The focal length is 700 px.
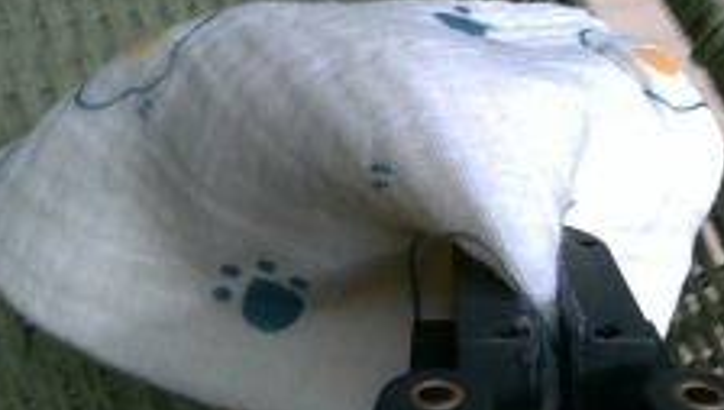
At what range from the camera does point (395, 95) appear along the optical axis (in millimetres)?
96

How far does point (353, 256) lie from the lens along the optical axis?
115mm

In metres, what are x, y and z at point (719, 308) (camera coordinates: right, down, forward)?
(0.119, 0.034, 0.218)

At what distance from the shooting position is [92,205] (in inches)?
5.21

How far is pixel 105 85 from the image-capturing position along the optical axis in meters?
0.136

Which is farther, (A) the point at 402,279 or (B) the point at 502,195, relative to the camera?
(A) the point at 402,279

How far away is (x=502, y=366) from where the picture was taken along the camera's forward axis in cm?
7.8

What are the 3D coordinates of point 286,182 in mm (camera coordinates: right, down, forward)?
(-11, -3, 111)

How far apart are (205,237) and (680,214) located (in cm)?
8.6

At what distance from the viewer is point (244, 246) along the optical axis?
0.407 feet

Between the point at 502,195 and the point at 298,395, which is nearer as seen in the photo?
the point at 502,195

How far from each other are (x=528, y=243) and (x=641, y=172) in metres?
0.044

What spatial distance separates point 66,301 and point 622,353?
0.099 metres

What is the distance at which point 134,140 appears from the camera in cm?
13.0

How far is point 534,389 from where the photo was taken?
3.19 inches

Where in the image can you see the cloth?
[311,175]

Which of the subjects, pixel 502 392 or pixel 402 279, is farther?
pixel 402 279
